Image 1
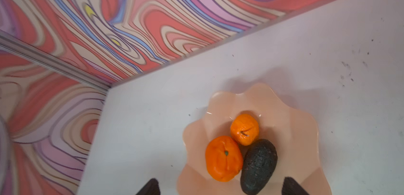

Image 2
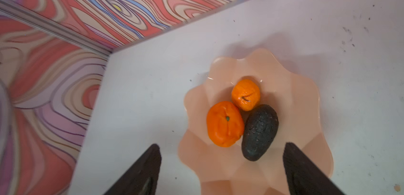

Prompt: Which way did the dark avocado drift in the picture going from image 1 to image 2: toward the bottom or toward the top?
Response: Toward the top

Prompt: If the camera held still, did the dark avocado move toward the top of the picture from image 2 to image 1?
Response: No

